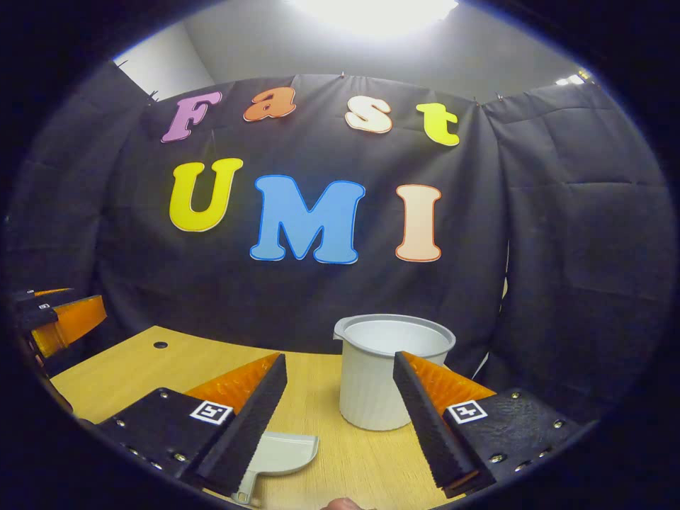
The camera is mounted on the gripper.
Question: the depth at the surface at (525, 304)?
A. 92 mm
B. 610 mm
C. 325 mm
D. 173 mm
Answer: B

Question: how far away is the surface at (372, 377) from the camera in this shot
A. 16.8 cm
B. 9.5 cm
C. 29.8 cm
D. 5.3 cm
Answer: C

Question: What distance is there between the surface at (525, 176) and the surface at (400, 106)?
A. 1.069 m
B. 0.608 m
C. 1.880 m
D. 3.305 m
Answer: B

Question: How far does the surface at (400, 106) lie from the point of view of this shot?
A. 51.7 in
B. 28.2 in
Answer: B

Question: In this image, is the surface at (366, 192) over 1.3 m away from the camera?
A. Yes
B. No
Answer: B

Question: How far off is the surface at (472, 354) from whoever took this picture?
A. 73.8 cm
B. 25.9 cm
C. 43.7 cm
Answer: A

